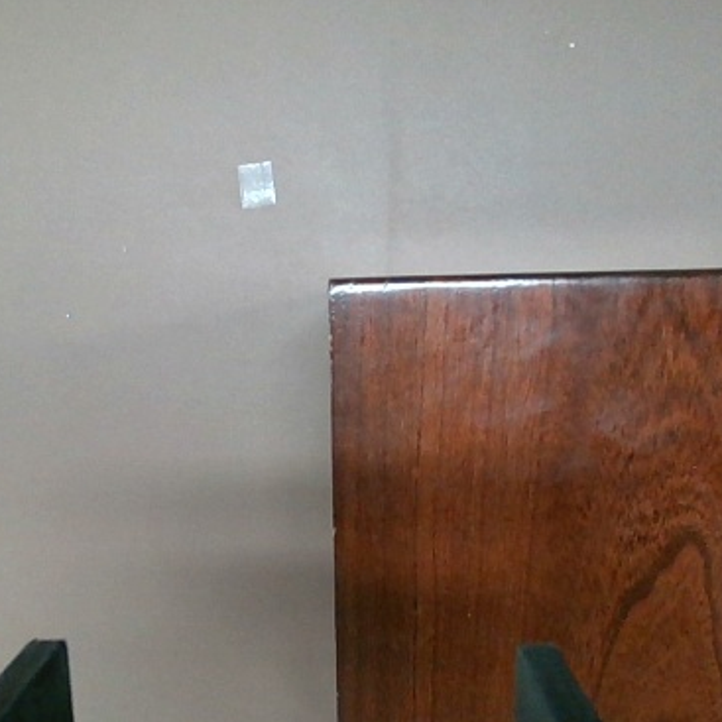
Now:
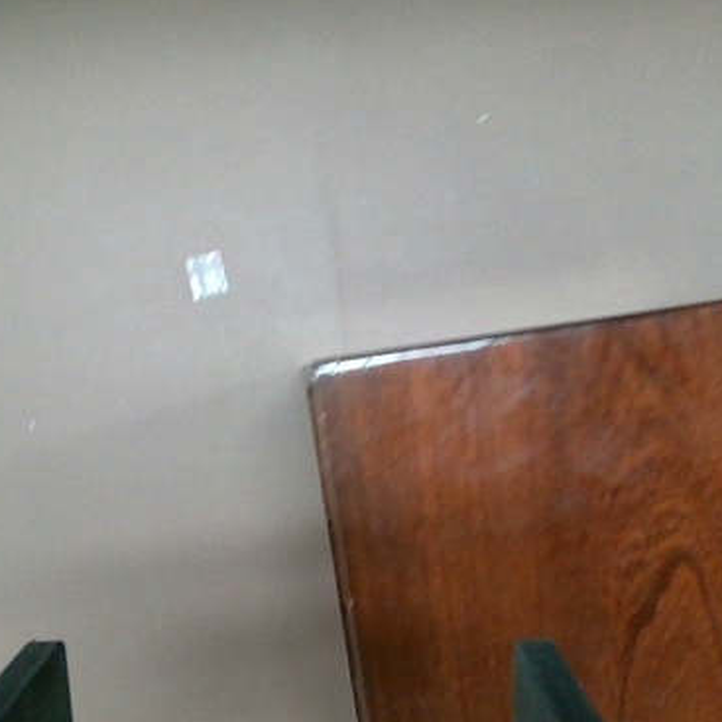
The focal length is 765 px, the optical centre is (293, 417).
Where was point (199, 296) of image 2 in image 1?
[247, 204]
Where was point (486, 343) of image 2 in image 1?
[514, 283]
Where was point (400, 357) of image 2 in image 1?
[419, 286]
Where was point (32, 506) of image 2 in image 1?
[58, 396]
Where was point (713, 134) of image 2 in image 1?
out of view
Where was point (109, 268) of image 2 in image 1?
[158, 166]
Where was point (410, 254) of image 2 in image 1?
[471, 186]
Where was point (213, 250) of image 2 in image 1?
[266, 159]
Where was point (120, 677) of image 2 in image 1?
[125, 573]
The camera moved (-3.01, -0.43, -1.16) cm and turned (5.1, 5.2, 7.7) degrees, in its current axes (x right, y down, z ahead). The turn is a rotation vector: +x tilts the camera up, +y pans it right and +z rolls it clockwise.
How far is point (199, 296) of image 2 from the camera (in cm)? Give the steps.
Same point in image 1: (247, 204)
Lens distortion: small
Without the rotation = (247, 204) rotated by (-5.1, -5.2, -7.7) degrees = (155, 286)
Shift in x = 155 − 199 = -44 px
Pixels from centre = 155 − 293 = -138 px
Depth = (focal length × move right − pixels from centre × move ahead) ÷ shift = (765 × (-3.01) − (-138) × (-1.16)) ÷ (-44) = (-2302.65 − 160.08) ÷ (-44) = -2462.73 ÷ (-44) = 56.0 cm
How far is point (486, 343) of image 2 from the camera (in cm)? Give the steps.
Same point in image 1: (514, 283)
Lens distortion: small
Without the rotation = (514, 283) rotated by (-5.1, -5.2, -7.7) degrees = (424, 331)
Shift in x = 424 − 486 = -62 px
Pixels from centre = 424 − 293 = 131 px
Depth = (focal length × move right − pixels from centre × move ahead) ÷ shift = (765 × (-3.01) − 131 × (-1.16)) ÷ (-62) = (-2302.65 − (-151.96)) ÷ (-62) = -2150.69 ÷ (-62) = 34.7 cm
